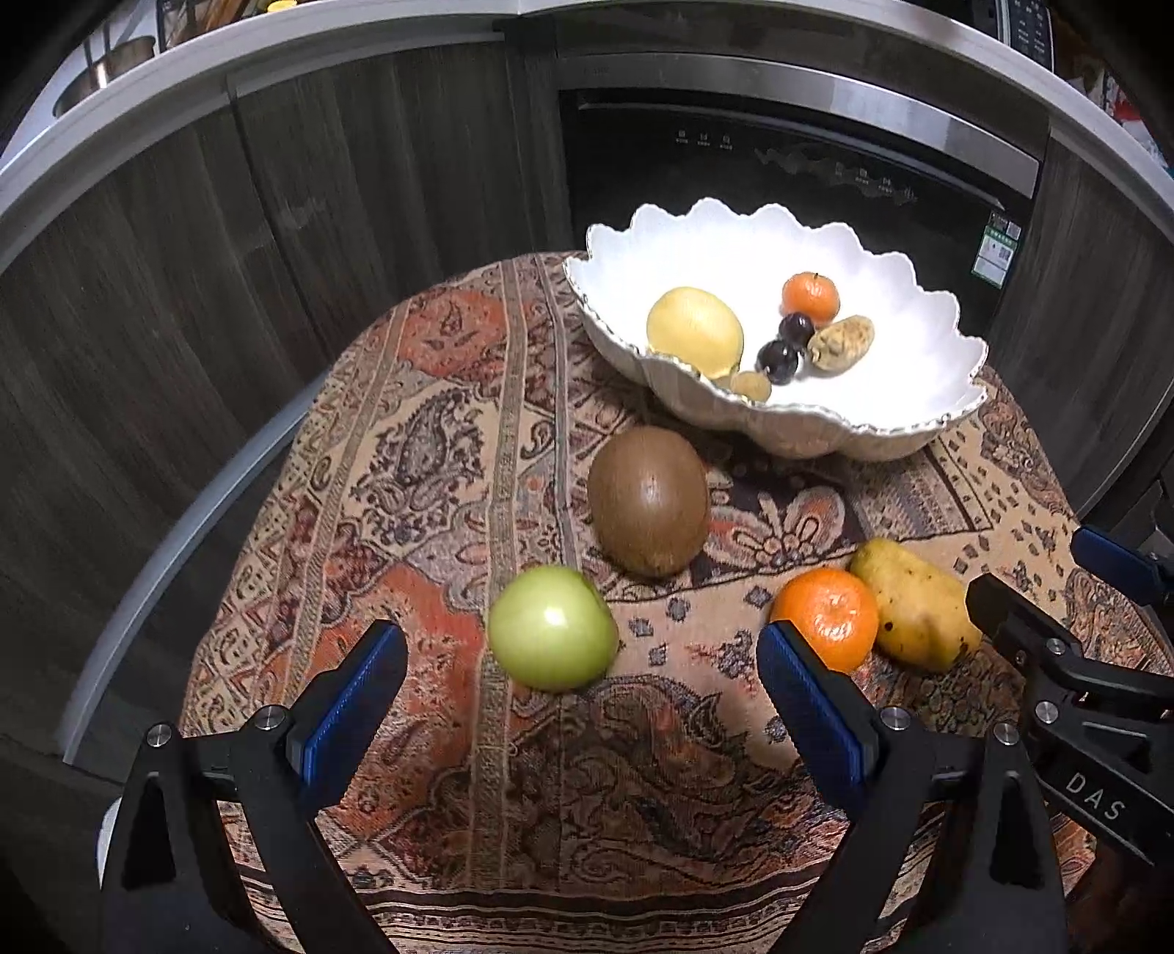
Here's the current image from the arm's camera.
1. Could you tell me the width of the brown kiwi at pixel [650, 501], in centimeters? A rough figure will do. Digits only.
5
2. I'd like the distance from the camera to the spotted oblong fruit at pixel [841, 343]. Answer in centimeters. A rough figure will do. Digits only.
25
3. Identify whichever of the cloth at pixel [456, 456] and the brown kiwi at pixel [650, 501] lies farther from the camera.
cloth
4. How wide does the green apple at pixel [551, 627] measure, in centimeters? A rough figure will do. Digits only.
4
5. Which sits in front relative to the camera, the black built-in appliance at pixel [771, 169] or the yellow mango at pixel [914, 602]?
yellow mango
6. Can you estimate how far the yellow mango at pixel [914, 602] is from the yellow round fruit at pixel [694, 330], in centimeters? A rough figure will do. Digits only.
18
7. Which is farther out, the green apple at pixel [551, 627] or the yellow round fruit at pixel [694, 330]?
yellow round fruit
